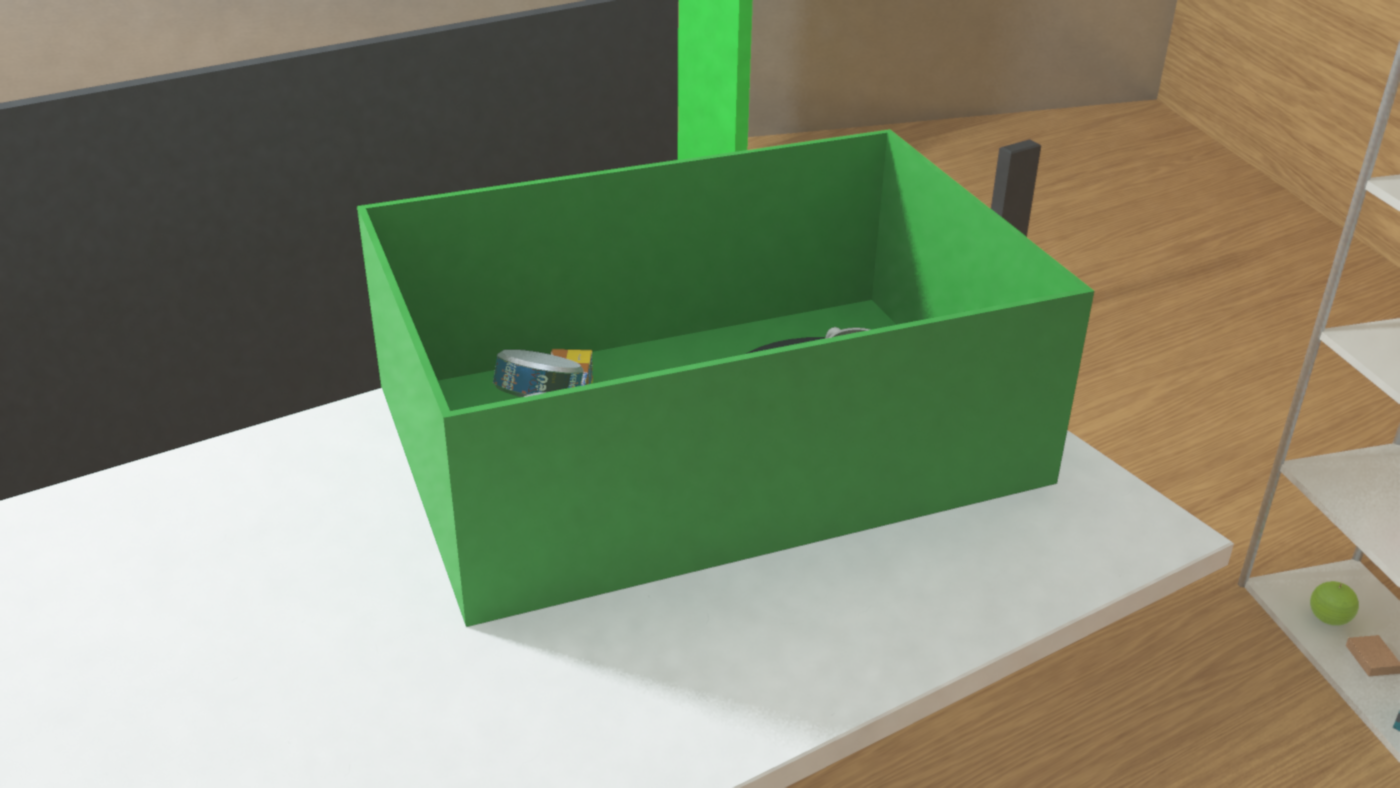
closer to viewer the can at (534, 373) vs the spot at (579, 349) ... the can at (534, 373)
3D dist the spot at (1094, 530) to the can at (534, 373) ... 0.55 meters
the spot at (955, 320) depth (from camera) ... 1.22 meters
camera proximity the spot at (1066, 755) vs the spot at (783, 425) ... the spot at (783, 425)
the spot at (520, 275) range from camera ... 1.49 meters
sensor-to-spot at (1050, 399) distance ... 1.31 meters
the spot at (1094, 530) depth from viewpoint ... 1.32 meters
